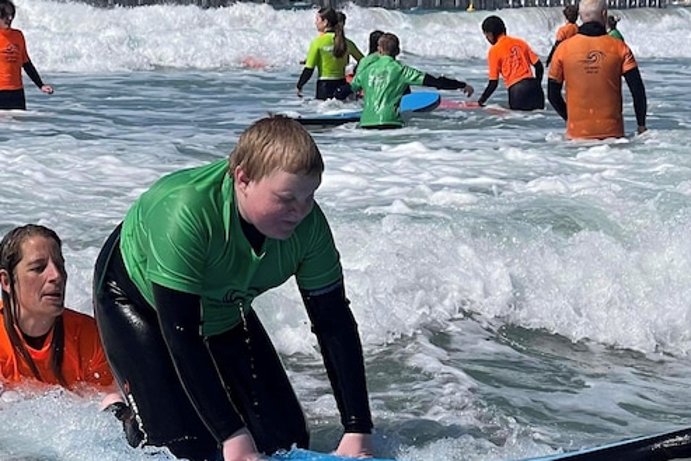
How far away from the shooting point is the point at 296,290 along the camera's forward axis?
339 inches

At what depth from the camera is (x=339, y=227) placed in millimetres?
9639

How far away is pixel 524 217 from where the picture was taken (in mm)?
10160

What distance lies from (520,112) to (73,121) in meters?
5.32

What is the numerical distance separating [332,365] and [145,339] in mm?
598

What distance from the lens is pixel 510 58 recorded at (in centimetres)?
1877

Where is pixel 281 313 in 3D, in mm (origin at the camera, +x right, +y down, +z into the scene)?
(-340, 437, 8200)

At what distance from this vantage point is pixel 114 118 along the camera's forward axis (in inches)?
768

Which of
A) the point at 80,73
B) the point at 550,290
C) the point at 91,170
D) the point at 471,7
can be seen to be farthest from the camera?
the point at 471,7

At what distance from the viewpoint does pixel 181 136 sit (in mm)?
17078

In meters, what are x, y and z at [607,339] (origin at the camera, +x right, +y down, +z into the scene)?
(1.45, 0.60, 8.50)

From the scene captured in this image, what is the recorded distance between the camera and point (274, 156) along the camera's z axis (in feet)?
13.7

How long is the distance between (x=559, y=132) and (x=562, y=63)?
9.34ft

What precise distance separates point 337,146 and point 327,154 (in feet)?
3.57

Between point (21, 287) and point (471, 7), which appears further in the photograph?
point (471, 7)

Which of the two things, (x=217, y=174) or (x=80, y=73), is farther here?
(x=80, y=73)

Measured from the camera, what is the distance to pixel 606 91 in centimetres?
1396

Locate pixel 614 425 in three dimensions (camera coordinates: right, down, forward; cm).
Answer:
(117, 85, 670)

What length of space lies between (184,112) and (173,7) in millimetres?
23668

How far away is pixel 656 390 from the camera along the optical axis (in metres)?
7.40

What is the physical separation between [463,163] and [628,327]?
5.35 meters

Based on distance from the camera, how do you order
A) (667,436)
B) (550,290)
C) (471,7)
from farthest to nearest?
(471,7) → (550,290) → (667,436)

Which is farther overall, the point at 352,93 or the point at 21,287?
the point at 352,93
